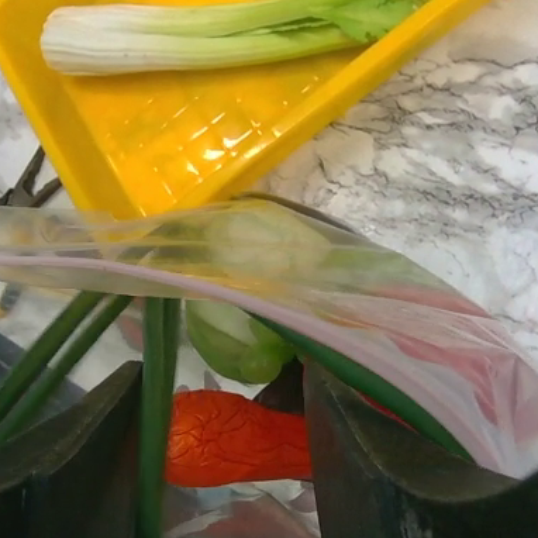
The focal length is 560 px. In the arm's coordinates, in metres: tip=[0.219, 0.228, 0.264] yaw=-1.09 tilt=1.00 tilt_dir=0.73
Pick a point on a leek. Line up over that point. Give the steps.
Leek: pixel (244, 21)
Going straight down, the gripper lands at: (367, 353)
Gap right in the picture ~ -0.071 m
Gap up in the picture ~ 0.233 m
Picture right, in the arm's axes = (cos(yaw), sin(yaw)) = (cos(-1.09), sin(-1.09)) = (0.462, -0.887)
Picture up, in the arm's axes = (-sin(yaw), cos(yaw)) = (0.887, 0.462)
Move = gap right * picture right + gap up * picture up = -0.071 * (0.462, -0.887) + 0.233 * (0.887, 0.462) = (0.174, 0.171) m
Target = tip + move = (0.219, 0.228) + (0.174, 0.171) = (0.393, 0.399) m
Distance to move = sqrt(0.174**2 + 0.171**2) = 0.244 m
Already lined up (within 0.02 m)? 0.244 >= 0.02, so no
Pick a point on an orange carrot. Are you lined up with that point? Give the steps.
Orange carrot: pixel (233, 440)
Going straight down, the gripper lands at: (367, 353)
Gap right in the picture ~ -0.031 m
Gap up in the picture ~ -0.033 m
Picture right, in the arm's axes = (cos(yaw), sin(yaw)) = (cos(-1.09), sin(-1.09)) = (0.462, -0.887)
Picture up, in the arm's axes = (-sin(yaw), cos(yaw)) = (0.887, 0.462)
Move = gap right * picture right + gap up * picture up = -0.031 * (0.462, -0.887) + (-0.033) * (0.887, 0.462) = (-0.044, 0.012) m
Target = tip + move = (0.219, 0.228) + (-0.044, 0.012) = (0.175, 0.240) m
Distance to move = sqrt((-0.044)**2 + 0.012**2) = 0.046 m
Lined up (within 0.02 m)? 0.046 >= 0.02, so no
